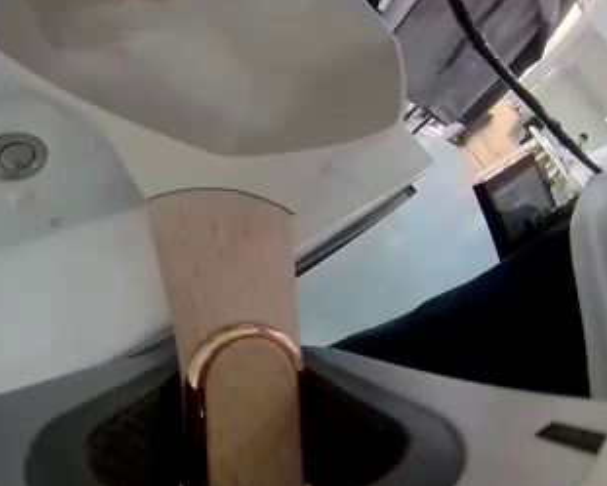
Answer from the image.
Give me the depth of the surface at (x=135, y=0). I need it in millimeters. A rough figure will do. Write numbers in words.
One hundred eighty-nine millimetres
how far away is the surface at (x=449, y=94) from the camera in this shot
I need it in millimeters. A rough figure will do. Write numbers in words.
Six hundred ten millimetres
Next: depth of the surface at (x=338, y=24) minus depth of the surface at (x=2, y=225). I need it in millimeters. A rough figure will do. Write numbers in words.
Eighty-three millimetres
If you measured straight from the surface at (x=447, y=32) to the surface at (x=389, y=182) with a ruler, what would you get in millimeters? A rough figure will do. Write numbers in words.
Five hundred seventy-seven millimetres
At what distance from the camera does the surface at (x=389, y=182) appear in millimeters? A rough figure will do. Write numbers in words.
Two hundred fifty-two millimetres
